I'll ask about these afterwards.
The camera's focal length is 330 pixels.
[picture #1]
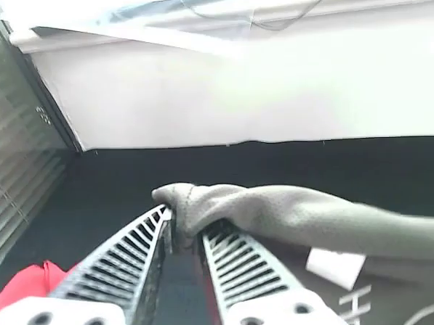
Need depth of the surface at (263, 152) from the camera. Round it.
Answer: Roughly 72 centimetres from the viewpoint.
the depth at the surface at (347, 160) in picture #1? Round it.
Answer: The camera is 64 centimetres from the surface at (347, 160) in picture #1.
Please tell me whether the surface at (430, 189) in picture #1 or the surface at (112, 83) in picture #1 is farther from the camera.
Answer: Looks like the surface at (112, 83) in picture #1.
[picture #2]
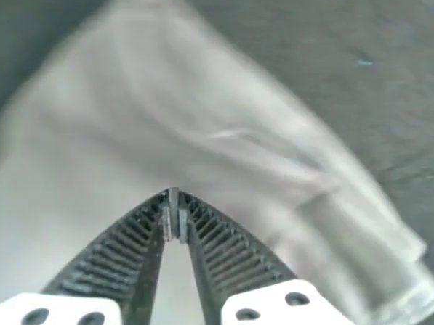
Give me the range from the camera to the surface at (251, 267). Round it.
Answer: Roughly 9 centimetres from the viewpoint.
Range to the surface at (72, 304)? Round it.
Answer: Close to 7 centimetres.
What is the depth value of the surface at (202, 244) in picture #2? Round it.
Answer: 10 centimetres.
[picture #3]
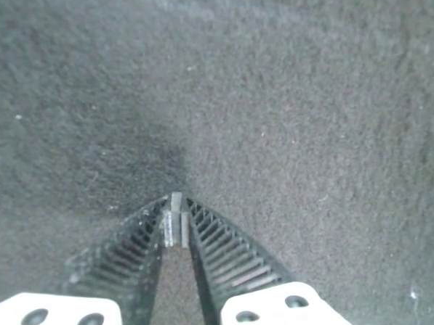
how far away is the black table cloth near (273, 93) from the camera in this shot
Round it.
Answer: Around 16 centimetres.
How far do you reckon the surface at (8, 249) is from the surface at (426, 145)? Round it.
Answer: That's roughly 22 centimetres.
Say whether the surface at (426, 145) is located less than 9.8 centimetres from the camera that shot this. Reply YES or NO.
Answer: NO
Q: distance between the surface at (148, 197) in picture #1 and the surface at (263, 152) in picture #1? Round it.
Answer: I'd say 26 centimetres.
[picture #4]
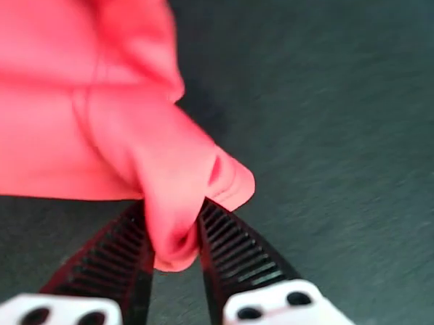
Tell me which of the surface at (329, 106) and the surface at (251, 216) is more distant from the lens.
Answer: Probably the surface at (251, 216).
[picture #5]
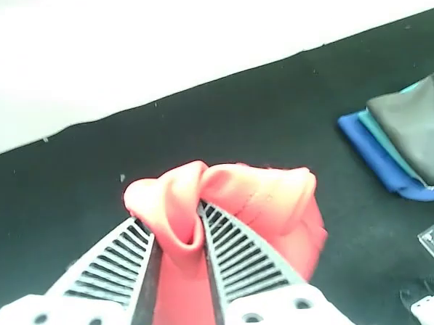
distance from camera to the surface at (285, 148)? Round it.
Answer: I'd estimate 55 centimetres.
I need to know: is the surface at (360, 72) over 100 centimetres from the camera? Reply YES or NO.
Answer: NO
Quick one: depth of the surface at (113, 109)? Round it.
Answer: Maybe 66 centimetres.
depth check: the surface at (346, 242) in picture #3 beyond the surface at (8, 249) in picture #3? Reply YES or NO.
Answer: YES
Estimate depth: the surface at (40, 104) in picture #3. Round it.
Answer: It's about 14 centimetres away.
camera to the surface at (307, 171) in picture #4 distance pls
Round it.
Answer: Maybe 15 centimetres.
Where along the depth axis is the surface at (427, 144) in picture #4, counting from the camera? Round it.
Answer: Roughly 15 centimetres.
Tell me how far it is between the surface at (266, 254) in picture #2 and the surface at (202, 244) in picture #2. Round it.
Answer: Looks like 2 centimetres.
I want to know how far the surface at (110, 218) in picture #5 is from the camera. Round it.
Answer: Estimated at 50 centimetres.
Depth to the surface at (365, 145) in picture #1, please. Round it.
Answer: 67 centimetres.
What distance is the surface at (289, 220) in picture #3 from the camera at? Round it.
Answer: About 18 centimetres from the camera.
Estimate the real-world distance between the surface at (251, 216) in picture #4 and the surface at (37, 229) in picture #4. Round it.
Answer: About 11 centimetres apart.
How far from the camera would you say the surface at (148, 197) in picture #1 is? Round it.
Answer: The surface at (148, 197) in picture #1 sits about 66 centimetres away.
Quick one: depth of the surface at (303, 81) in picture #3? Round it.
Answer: Close to 16 centimetres.
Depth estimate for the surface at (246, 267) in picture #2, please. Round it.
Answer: Somewhere near 9 centimetres.
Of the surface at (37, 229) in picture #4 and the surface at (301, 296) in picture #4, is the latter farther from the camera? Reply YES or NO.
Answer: NO
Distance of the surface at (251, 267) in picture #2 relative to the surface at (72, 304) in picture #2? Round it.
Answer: Just about 5 centimetres.
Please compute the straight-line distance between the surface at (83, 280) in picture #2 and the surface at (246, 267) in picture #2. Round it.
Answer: 4 centimetres
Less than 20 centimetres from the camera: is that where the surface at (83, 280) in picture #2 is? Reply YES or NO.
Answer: YES
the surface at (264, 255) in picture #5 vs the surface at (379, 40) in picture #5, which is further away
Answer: The surface at (379, 40) in picture #5 is further away.
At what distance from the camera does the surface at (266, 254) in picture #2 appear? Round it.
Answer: That's 10 centimetres.
